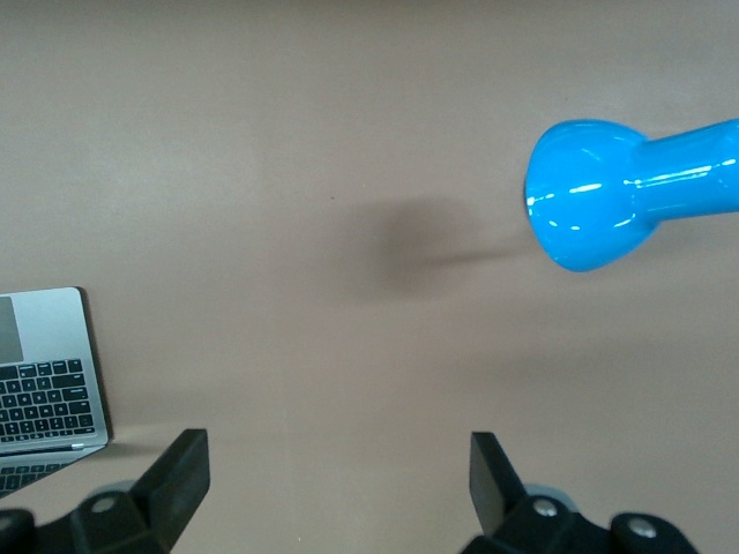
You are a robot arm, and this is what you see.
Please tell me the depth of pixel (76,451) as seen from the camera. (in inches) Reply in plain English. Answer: Looks like 22.8 in.
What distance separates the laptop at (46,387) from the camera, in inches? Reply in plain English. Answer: 22.3 in from the camera.
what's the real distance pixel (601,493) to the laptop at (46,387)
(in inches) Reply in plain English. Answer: 29.6 in or so.
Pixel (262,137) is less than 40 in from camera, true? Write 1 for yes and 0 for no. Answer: 1
